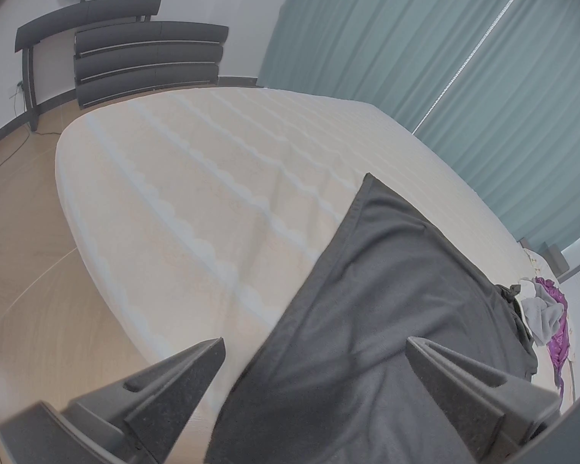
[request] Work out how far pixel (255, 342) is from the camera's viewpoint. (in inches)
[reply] Pixel (255, 342) sits about 5.2 in away.
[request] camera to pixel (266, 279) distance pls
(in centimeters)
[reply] Maybe 16.5 cm.
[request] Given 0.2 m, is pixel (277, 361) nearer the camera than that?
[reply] yes
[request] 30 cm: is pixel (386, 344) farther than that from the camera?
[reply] no
